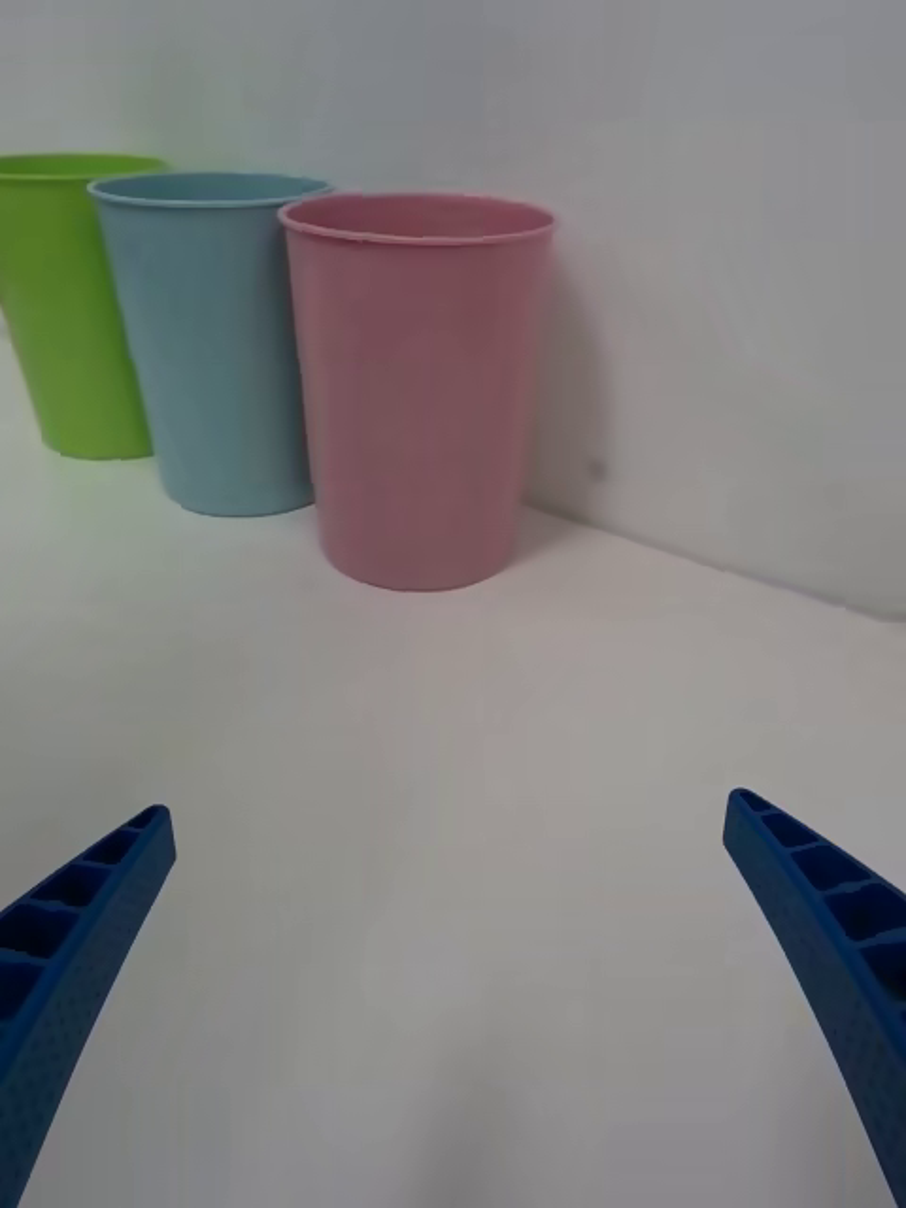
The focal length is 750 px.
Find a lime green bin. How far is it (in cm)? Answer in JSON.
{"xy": [57, 299], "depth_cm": 57.0}
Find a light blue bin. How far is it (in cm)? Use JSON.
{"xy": [202, 287], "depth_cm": 47.7}
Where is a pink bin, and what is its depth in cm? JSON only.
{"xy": [416, 350], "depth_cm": 40.8}
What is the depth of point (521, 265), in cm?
39.6
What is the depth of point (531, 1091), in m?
0.258
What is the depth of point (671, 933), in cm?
30.8
